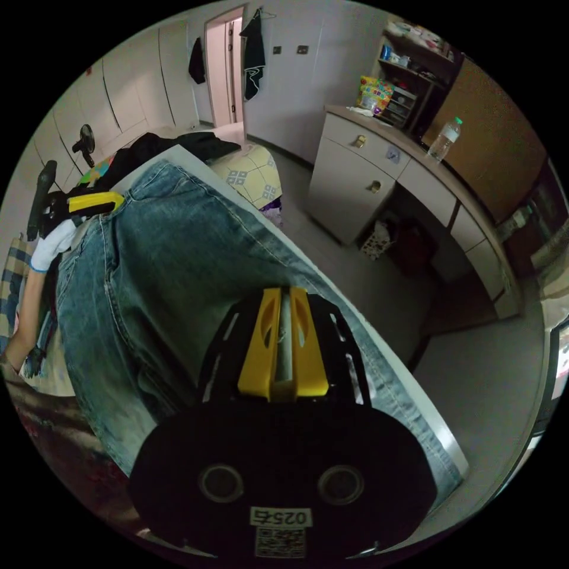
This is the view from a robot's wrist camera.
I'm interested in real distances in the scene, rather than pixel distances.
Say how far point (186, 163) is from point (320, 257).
39.7 inches
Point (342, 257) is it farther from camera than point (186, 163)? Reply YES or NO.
YES
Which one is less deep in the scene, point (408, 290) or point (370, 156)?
point (370, 156)
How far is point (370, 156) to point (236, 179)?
22.6 inches
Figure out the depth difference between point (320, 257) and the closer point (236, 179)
24.4 inches
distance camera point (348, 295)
41.7 inches
